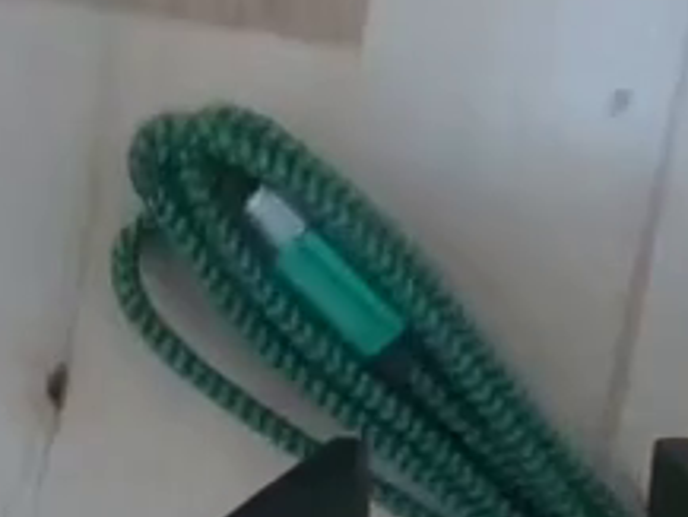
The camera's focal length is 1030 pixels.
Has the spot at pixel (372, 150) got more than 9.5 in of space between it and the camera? Nope
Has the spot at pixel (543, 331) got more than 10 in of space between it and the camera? Nope
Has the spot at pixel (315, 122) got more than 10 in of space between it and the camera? Nope
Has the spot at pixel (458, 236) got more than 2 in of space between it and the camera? Yep
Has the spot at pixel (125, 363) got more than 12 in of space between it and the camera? Nope
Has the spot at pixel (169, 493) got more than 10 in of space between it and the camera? Nope
